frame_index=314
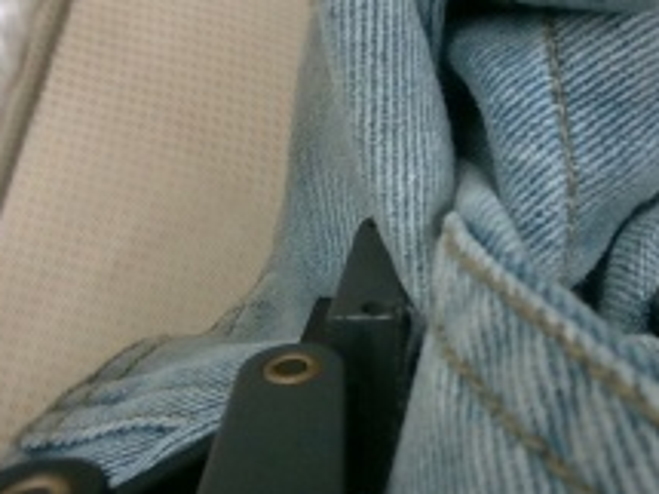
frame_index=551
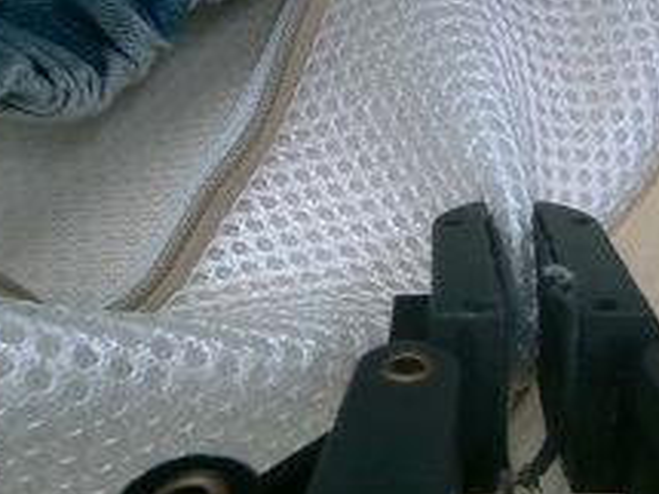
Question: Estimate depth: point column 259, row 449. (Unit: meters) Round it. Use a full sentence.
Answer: Along the camera's viewing axis, point column 259, row 449 is 0.09 meters out.

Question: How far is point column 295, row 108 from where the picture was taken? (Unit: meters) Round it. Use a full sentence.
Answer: In this image, the depth of point column 295, row 108 is roughly 0.10 meters.

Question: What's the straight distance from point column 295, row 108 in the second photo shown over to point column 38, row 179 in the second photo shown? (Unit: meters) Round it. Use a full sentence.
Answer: The real-world distance between point column 295, row 108 in the second photo shown and point column 38, row 179 in the second photo shown is approximately 0.04 meters.

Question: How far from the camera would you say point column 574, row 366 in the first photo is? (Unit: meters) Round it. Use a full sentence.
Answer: The scene depth at point column 574, row 366 in the first photo is 0.06 meters.

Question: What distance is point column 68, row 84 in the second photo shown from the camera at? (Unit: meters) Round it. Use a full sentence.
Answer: Seen from the camera, point column 68, row 84 in the second photo shown lies at a depth of 0.11 meters.

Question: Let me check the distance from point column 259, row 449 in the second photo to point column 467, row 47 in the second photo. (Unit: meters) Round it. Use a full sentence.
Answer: The estimated distance from point column 467, row 47 in the second photo to point column 259, row 449 in the second photo is 0.06 meters.

